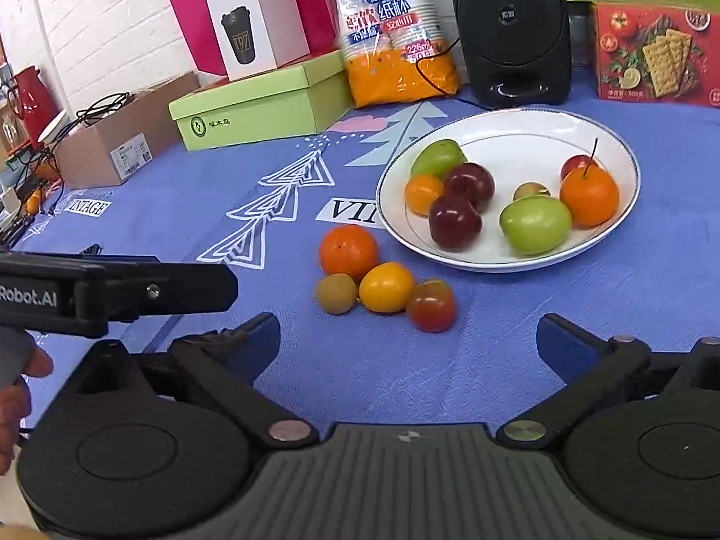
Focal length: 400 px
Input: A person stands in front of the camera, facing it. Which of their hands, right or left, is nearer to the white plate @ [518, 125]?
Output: left
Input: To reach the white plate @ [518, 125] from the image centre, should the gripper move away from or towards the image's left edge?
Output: away from
